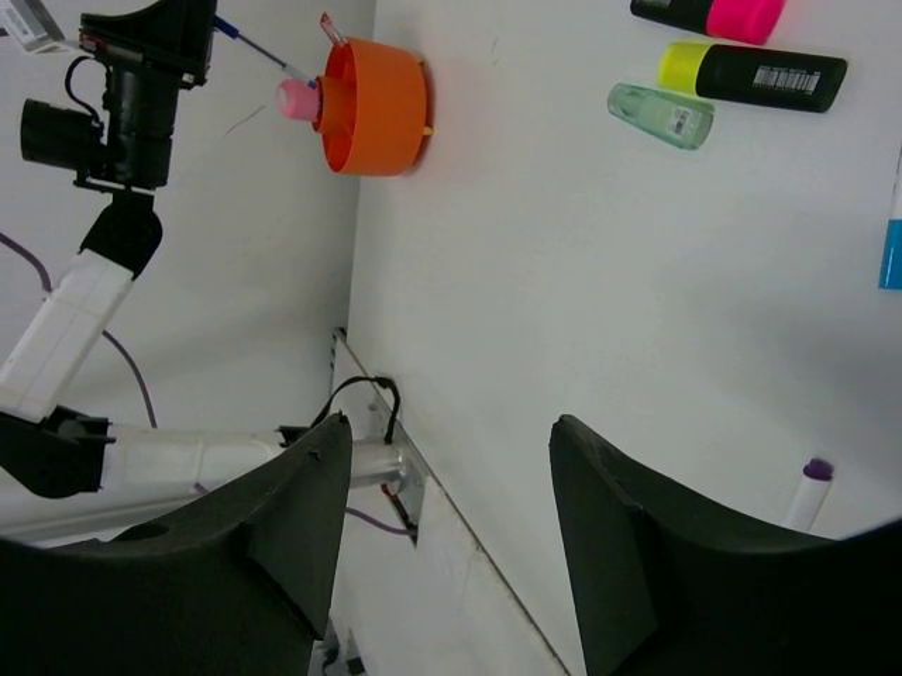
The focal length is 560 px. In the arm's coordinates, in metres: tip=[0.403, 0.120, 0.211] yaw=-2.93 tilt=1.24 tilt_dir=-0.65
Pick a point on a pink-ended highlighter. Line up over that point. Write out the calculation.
Pink-ended highlighter: at (747, 21)
Going straight down, the gripper lands at: (877, 375)
Offset right in the picture: about -0.056 m
Offset up in the picture: about 0.180 m
Picture right, in the arm's axes = (cos(yaw), sin(yaw)) = (cos(-2.93), sin(-2.93)) = (-0.978, -0.210)
Picture up, in the arm's axes = (-sin(yaw), cos(yaw)) = (0.210, -0.978)
Move = offset right * picture right + offset up * picture up = -0.056 * (-0.978, -0.210) + 0.180 * (0.210, -0.978) = (0.093, -0.164) m
Target = tip + move = (0.403, 0.120) + (0.093, -0.164) = (0.496, -0.044) m
Length of the move = sqrt(0.093^2 + (-0.164)^2) = 0.189 m
Lined up to begin with (within 0.02 m)? 0.189 >= 0.02, so no
